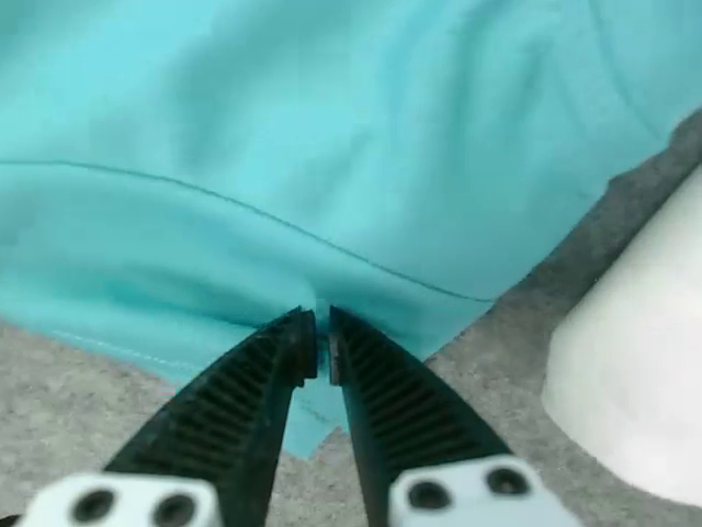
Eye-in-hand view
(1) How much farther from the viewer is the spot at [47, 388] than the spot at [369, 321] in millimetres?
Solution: 23 millimeters.
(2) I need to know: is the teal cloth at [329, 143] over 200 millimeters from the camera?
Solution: No.
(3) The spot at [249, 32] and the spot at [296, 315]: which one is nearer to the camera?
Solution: The spot at [249, 32].
